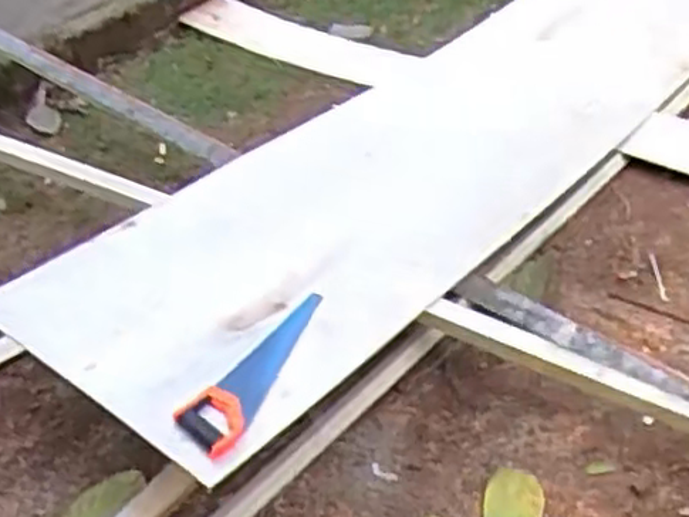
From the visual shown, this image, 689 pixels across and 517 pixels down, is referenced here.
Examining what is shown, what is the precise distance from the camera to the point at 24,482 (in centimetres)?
174.1

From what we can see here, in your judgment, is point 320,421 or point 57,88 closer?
point 320,421

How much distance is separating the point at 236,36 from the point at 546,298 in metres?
1.386

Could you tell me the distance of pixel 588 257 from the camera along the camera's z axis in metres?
2.043

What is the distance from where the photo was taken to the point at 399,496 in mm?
1639

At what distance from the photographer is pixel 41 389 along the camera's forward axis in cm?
189.4

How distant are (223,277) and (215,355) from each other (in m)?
0.280

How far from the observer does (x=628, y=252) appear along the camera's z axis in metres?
2.041

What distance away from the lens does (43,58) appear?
2.642 m

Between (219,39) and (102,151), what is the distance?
518 mm

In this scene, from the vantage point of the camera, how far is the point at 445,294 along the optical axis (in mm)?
1881

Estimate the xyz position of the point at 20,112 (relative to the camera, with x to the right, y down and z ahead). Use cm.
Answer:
(-94.9, -42.7, 271.2)

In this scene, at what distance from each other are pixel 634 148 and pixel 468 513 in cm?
103.1

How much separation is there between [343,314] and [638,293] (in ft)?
2.040

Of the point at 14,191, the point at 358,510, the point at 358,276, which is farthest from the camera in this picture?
the point at 14,191

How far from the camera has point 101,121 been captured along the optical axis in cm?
262.2

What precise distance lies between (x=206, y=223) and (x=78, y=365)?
524mm

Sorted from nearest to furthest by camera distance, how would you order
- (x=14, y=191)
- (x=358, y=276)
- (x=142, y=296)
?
(x=142, y=296)
(x=358, y=276)
(x=14, y=191)

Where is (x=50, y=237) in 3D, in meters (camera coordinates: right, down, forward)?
(-0.744, -0.052, 2.342)

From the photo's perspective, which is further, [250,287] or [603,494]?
[250,287]

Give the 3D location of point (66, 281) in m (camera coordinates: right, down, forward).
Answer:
(-0.557, 0.047, 1.852)

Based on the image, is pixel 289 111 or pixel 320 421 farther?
pixel 289 111

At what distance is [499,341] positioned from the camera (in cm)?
178.8
